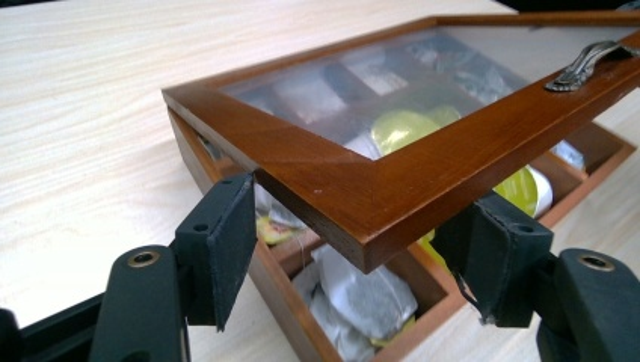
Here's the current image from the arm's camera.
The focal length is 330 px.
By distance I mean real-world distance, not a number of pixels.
Pixel <429, 338> and pixel <317, 210> sit about 5.7 inches from each other.
In camera coordinates, pixel <317, 210> has a depth of 3.0 inches.
A string stretched from pixel <587, 151> to pixel <207, 233> would measure 11.4 inches.
Pixel <471, 122> is more remote from the camera than pixel <526, 230> by 1.2 inches.
Relative to the camera, pixel <353, 278> sits at a depth of 6.5 inches.
Of pixel <587, 151> and pixel <207, 233>, the one farther from the camera is pixel <587, 151>.
The camera sees pixel <429, 338> at a depth of 7.1 inches.
Measured in 3D, the distance from pixel <471, 122> to pixel <353, 278> is 3.8 inches.
